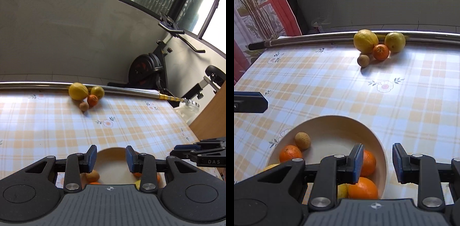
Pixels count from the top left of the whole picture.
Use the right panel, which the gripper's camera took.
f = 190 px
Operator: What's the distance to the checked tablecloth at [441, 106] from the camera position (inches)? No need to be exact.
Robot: 11 in.
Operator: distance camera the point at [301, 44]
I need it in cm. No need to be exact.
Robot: 57 cm.
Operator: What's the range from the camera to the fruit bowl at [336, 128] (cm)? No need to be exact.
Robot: 31 cm.
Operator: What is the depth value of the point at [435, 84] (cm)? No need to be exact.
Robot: 31 cm.
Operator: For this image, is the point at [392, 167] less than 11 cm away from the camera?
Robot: No.
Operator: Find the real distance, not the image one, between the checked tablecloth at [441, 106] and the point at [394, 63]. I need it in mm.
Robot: 146 mm.
